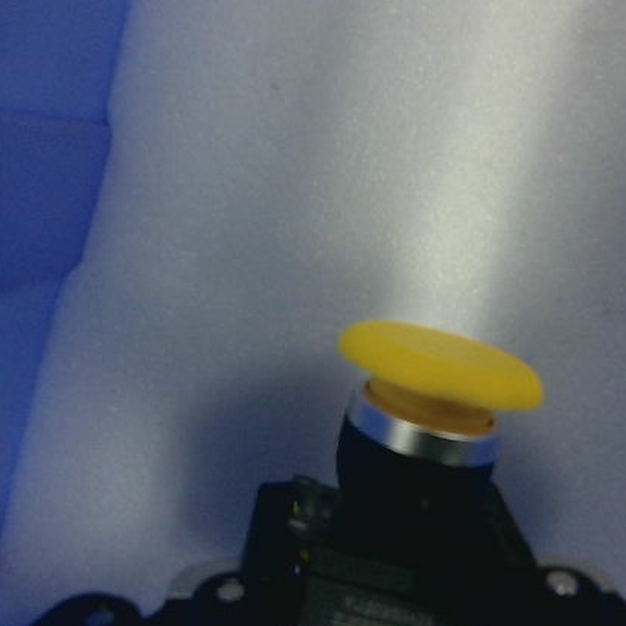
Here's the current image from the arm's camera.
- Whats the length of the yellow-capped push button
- Approximately 44 mm
